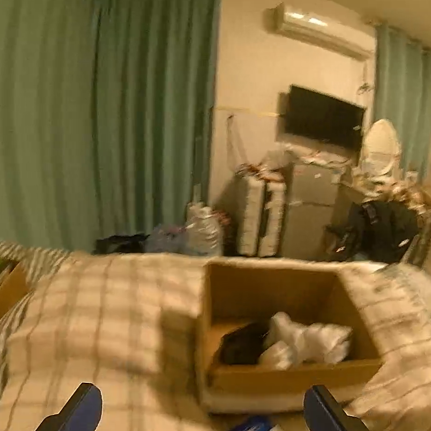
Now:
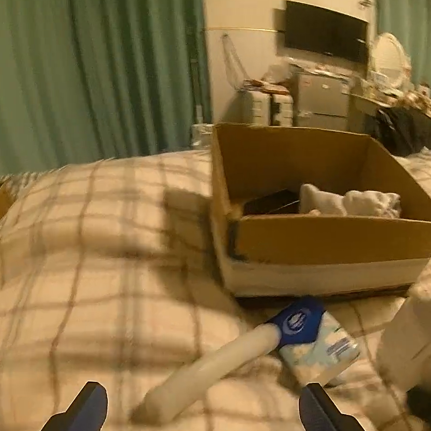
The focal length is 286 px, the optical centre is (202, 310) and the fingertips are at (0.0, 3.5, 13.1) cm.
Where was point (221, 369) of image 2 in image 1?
out of view
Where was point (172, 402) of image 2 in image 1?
out of view
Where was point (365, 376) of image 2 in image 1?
out of view
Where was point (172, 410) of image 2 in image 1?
out of view
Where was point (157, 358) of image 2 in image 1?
out of view
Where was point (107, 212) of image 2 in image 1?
[117, 332]
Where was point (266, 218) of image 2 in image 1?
[234, 371]
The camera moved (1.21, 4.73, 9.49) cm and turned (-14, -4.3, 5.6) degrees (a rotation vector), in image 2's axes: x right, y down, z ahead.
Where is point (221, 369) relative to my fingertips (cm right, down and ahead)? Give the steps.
Match in image 1: out of view, so can't triangulate
Depth by eye: about 17.7 cm
Right of the camera = (x - centre x) * depth / focal length = (221 - 202) * 17.7 / 286 = 1.2 cm
Down from the camera = (y - centre y) * depth / focal length = (369 - 310) * 17.7 / 286 = 3.7 cm
From the fingertips = (right, down, depth) - fingertips = (1.2, 3.7, 17.7) - (0.0, 3.5, 13.1) = (1.2, 0.2, 4.6) cm
Between the fingers? no
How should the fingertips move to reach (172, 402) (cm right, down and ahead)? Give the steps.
Match in image 1: out of view, so can't triangulate
Depth by eye: about 14.5 cm
Right of the camera: about -1.6 cm
Down from the camera: about 4.9 cm
From the fingertips = (right, down, depth) - fingertips = (-1.6, 4.9, 14.5) - (0.0, 3.5, 13.1) = (-1.6, 1.4, 1.4) cm
Between the fingers? maybe
